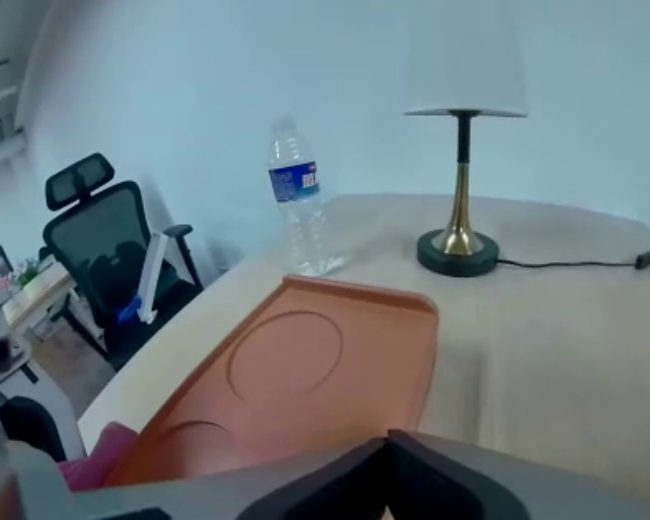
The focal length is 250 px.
Query: What's the z-distance of the spot at x=457, y=395 from the camera?
(A) 164 millimetres (B) 260 millimetres
Result: A
Query: How far does the spot at x=563, y=235 lie from the point of view of this shot?
(A) 260 millimetres (B) 368 millimetres
Result: B
Query: Can you tell me which is farther away, the spot at x=395, y=393 or the spot at x=210, y=321?
(A) the spot at x=395, y=393 (B) the spot at x=210, y=321
Result: B
Query: Of the spot at x=335, y=304 and the spot at x=423, y=185, is the latter farther from the camera?
(A) Yes (B) No
Result: A
Query: What's the range from the camera to the spot at x=489, y=288?
(A) 1331 millimetres (B) 277 millimetres (C) 126 millimetres (D) 607 millimetres
Result: B
Query: distance the spot at x=457, y=395 and the spot at x=335, y=304
(A) 40 millimetres (B) 72 millimetres (C) 23 millimetres (D) 128 millimetres
Result: D
